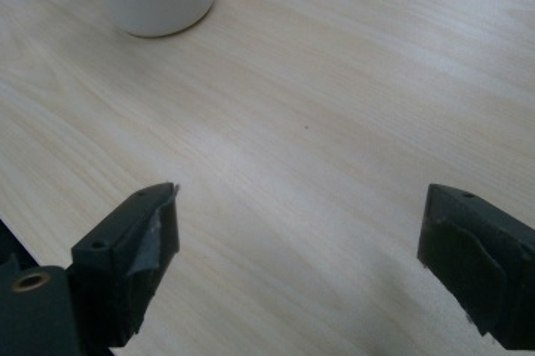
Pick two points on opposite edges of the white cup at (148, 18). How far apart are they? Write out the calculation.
True span ≈ 5.5 cm
Edges: (112, 18), (199, 18)
Span in the image = 199 − 112 = 87 px
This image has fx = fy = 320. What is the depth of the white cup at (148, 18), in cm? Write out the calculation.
Depth = focal length × true span ÷ span in the image = 320 × 5.5 ÷ 87 = 20.2 cm
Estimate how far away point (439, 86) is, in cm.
16.5
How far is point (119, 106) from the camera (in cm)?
17.8
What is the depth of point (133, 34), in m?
0.205
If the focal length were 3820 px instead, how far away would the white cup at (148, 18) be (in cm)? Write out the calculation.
Depth = focal length × true span ÷ span in the image = 3820 × 5.5 ÷ 87 = 241.5 cm
